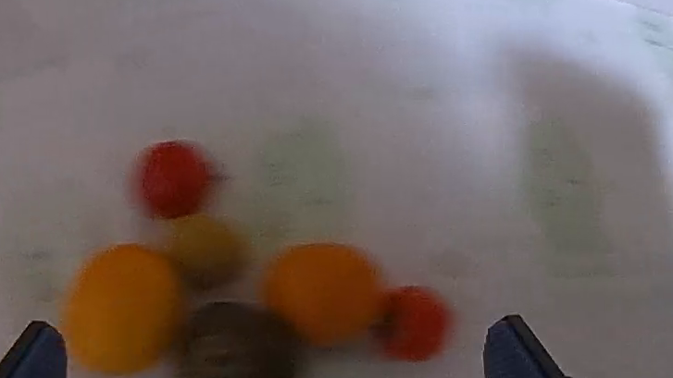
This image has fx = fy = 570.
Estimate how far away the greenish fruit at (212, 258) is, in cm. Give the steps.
Real size: about 2.7 cm
Endpoints: (184, 217), (229, 283)
Size in pixels = sqrt((229 - 184)^2 + (283 - 217)^2) = 80 px
Depth = focal length * real size / size in pixels = 570 * 2.7 / 80 = 19.2 cm
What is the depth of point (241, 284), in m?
0.205
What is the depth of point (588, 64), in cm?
28.2
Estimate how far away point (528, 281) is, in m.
0.216
